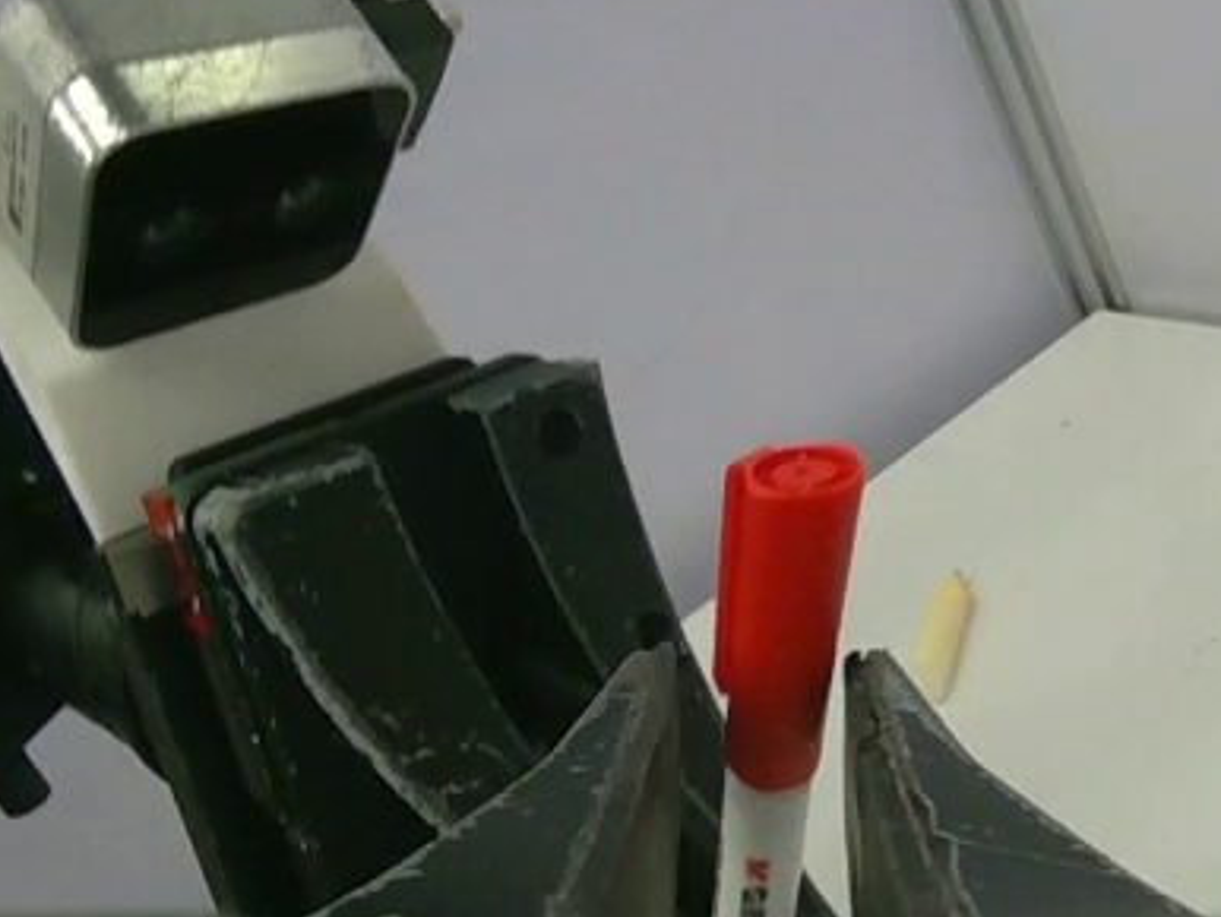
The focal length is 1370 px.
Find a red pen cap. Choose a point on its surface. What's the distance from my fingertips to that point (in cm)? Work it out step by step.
Where the fingertips would meet: pixel (759, 674), depth ~ 15.0 cm
Red pen cap: pixel (795, 485), depth ~ 13.1 cm
Forward = object depth - fingertip depth = 13.1 - 15.0 = -1.9 cm
Right of the fingertips ~ 0.4 cm
Down from the fingertips ~ -2.0 cm
Distance = sqrt(forward**2 + right**2 + down**2) = sqrt((-1.9)**2 + 0.4**2 + (-2.0)**2) = 2.8 cm
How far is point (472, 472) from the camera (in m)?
0.20
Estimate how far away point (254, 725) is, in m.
0.18
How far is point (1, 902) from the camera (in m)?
0.76
